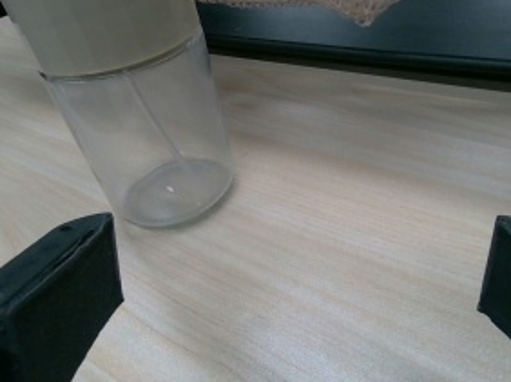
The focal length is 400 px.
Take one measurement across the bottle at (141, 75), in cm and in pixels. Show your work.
True span ≈ 5.9 cm
Edge pixels: (64, 116), (203, 43)
Span in the image = √((203 - 64)² + (116 - 43)²) = 157 px
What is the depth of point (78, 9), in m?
0.115
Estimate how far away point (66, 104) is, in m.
0.142
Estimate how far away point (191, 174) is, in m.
0.169
